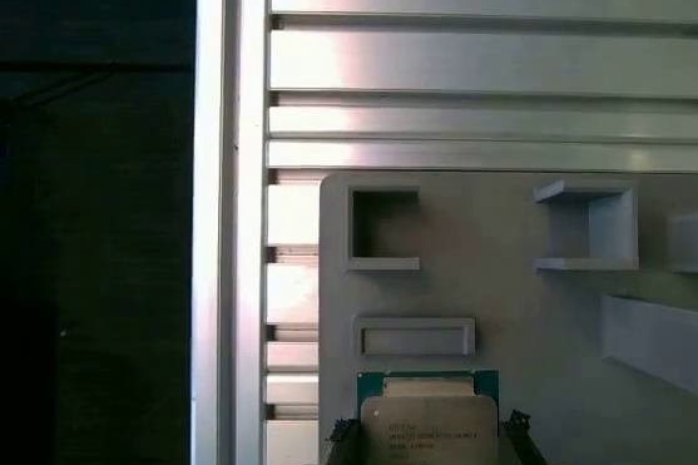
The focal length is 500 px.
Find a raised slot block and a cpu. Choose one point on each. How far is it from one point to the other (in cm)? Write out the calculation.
Raised slot block: at (416, 337), depth ≈ 23.3 cm
Cpu: at (427, 460), depth ≈ 15.0 cm
Offset in the image plane ≈ 2.2 cm
Depth offset = 23.3 − 15.0 = 8.3 cm
Total distance = √(offset in the image plane² + depth offset²) = √(2.2² + 8.3²) = 8.6 cm
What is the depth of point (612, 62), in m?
0.253
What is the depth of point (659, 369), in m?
0.195
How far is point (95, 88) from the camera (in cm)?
106.9
